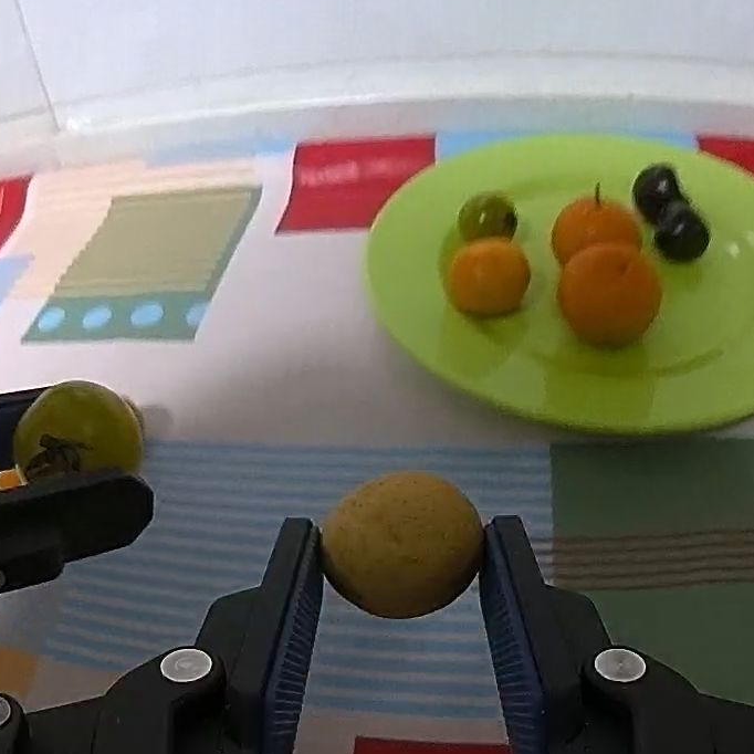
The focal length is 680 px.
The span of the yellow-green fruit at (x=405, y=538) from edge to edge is 26 millimeters.
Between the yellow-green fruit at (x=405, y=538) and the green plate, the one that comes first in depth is the yellow-green fruit.
